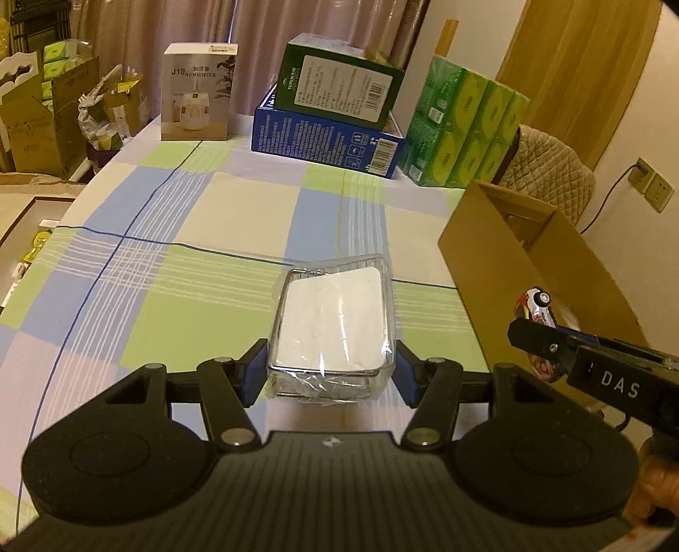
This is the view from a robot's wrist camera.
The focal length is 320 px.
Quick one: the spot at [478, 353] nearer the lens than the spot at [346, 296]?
no
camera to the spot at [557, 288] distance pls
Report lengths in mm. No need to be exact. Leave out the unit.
455
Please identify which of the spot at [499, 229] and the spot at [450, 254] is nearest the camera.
spot at [499, 229]
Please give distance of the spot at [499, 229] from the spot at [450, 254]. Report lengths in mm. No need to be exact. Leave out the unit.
119
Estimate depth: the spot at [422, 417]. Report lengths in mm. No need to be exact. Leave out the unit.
67
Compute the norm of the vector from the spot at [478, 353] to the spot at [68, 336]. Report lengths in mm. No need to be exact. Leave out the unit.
481
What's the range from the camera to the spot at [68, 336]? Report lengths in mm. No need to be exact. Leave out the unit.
242
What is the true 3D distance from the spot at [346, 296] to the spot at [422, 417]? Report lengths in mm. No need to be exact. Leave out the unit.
92
